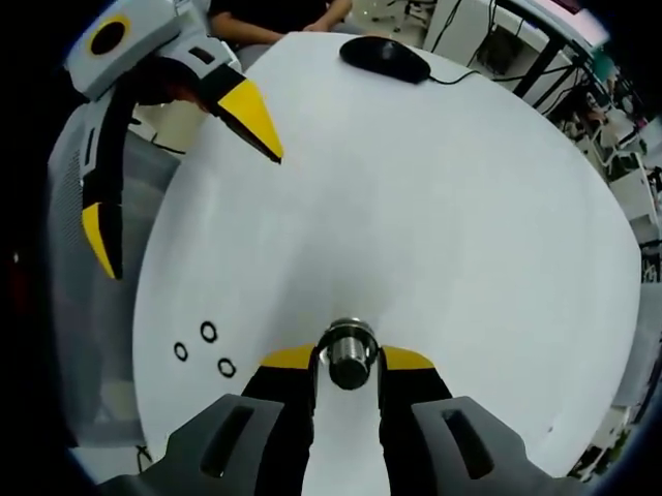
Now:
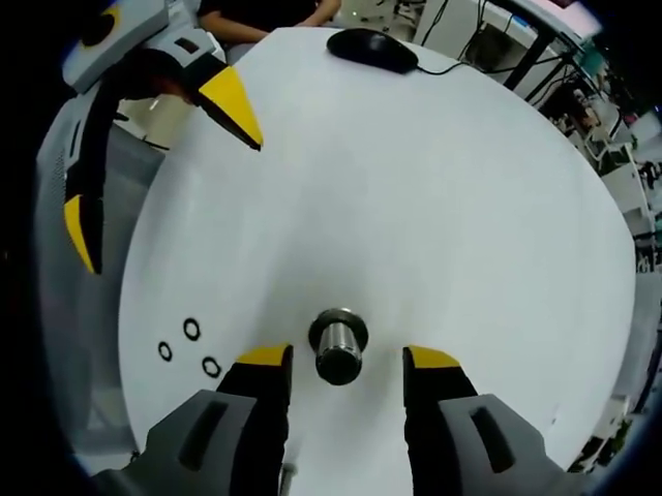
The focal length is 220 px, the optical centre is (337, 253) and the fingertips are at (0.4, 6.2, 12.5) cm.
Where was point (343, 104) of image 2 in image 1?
[357, 115]
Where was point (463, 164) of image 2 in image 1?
[472, 175]
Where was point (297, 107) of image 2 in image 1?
[312, 117]
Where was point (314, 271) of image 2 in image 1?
[327, 277]
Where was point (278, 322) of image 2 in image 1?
[291, 326]
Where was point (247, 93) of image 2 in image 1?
[267, 107]
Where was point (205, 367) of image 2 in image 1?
[220, 367]
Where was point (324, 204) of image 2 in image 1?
[337, 213]
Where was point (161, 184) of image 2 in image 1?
[178, 189]
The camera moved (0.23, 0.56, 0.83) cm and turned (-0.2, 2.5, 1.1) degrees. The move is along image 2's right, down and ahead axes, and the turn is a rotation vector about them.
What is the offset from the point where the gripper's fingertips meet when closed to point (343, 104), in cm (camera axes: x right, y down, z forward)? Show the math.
In image 1: (357, 115)
Lens distortion: too large to triangulate
Depth by eye: about 17.2 cm
Right of the camera: about 0.6 cm
Down from the camera: about -13.9 cm
Offset = (right, down, depth) - fingertips = (0.6, -13.9, 17.2) - (0.4, 6.2, 12.5) = (0.2, -20.1, 4.7) cm
Is that point where the fingertips would close? no
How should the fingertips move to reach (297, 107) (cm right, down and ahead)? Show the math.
In image 1: (312, 117)
Lens distortion: too large to triangulate
Depth by eye: about 17.1 cm
Right of the camera: about -3.8 cm
Down from the camera: about -13.6 cm
Offset = (right, down, depth) - fingertips = (-3.8, -13.6, 17.1) - (0.4, 6.2, 12.5) = (-4.2, -19.8, 4.6) cm
Is that point where the fingertips would close? no
